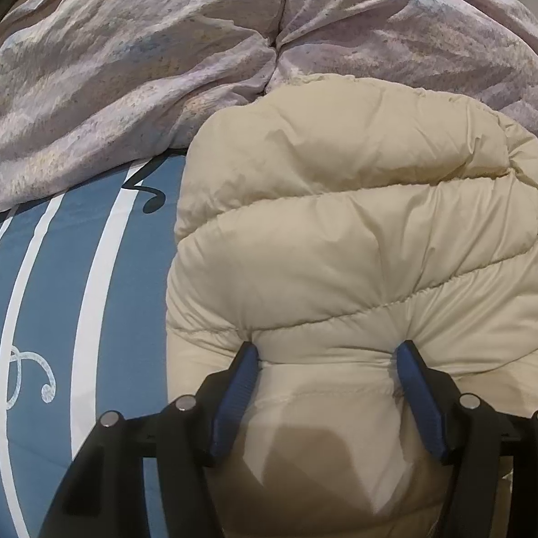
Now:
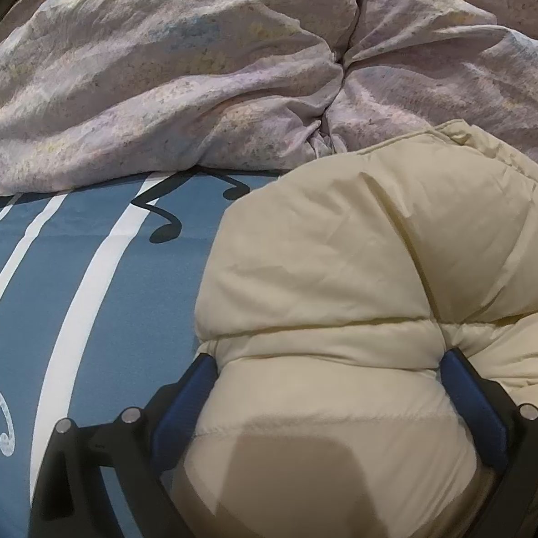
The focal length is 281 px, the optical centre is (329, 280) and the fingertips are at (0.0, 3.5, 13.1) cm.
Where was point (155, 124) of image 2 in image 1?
[131, 124]
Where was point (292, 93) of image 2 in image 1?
[235, 79]
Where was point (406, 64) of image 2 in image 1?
[326, 39]
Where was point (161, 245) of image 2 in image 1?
[152, 214]
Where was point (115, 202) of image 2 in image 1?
[108, 190]
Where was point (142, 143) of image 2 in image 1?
[123, 140]
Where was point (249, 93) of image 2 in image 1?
[201, 86]
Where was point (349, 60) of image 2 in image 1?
[280, 43]
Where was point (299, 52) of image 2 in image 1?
[236, 46]
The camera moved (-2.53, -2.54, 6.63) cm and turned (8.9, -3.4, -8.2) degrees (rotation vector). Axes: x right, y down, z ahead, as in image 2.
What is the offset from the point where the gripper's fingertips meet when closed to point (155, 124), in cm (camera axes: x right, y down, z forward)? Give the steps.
In image 1: (131, 124)
Lens distortion: too large to triangulate
Depth by eye ≈ 17.5 cm
Right of the camera ≈ -14.7 cm
Down from the camera ≈ -13.2 cm
Offset = (right, down, depth) - fingertips = (-14.7, -13.2, 17.5) - (0.0, 3.5, 13.1) = (-14.7, -16.7, 4.4) cm
Between the fingers? no
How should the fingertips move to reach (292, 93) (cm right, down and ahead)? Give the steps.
In image 1: (235, 79)
Lens distortion: too large to triangulate
Depth by eye ≈ 20.8 cm
Right of the camera ≈ -3.4 cm
Down from the camera ≈ -16.7 cm
Offset = (right, down, depth) - fingertips = (-3.4, -16.7, 20.8) - (0.0, 3.5, 13.1) = (-3.4, -20.2, 7.7) cm
Between the fingers? no
